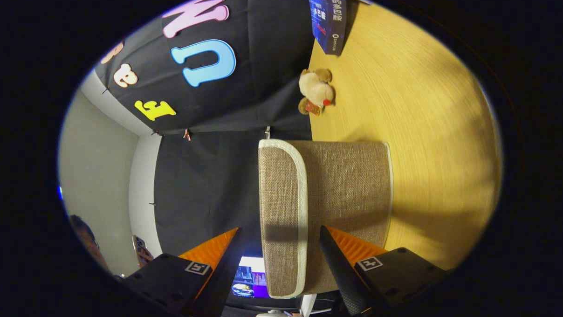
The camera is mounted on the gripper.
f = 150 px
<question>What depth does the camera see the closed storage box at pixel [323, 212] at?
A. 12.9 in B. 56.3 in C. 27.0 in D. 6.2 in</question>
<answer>D.</answer>
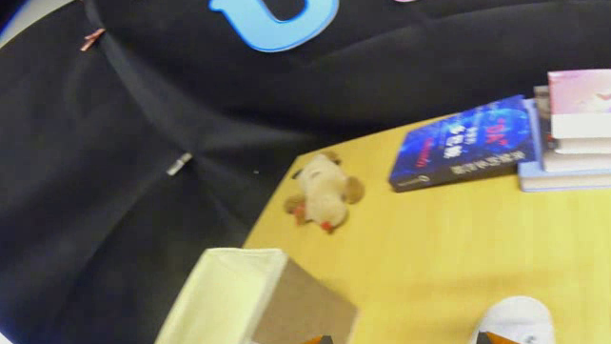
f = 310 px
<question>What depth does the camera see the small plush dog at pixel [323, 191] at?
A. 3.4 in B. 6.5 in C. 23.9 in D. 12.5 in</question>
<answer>C.</answer>
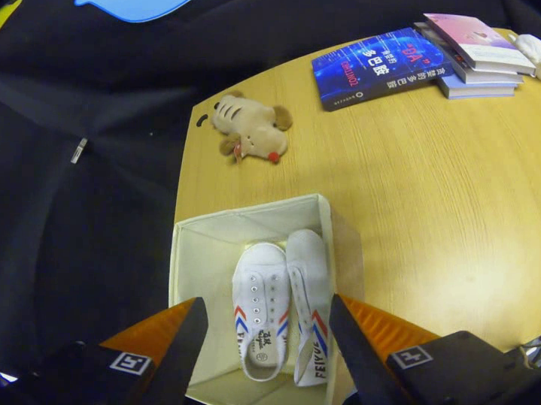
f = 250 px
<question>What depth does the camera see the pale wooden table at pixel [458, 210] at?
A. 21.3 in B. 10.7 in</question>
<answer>B.</answer>
